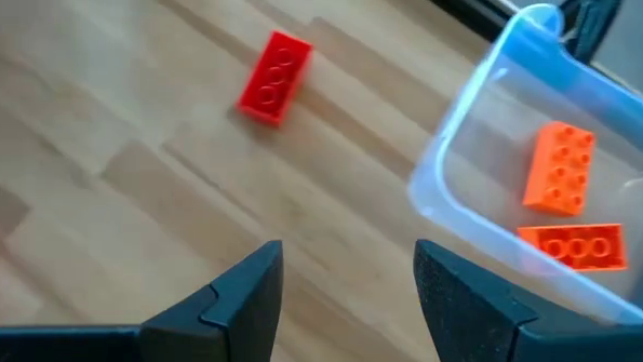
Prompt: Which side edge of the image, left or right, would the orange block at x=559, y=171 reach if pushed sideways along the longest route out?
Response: Left.

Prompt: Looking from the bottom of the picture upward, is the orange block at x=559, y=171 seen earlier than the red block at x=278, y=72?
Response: Yes.

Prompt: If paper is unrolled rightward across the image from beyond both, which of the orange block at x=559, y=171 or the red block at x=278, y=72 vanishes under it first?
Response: The red block.

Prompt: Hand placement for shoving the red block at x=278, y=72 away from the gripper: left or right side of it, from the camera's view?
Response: Right.

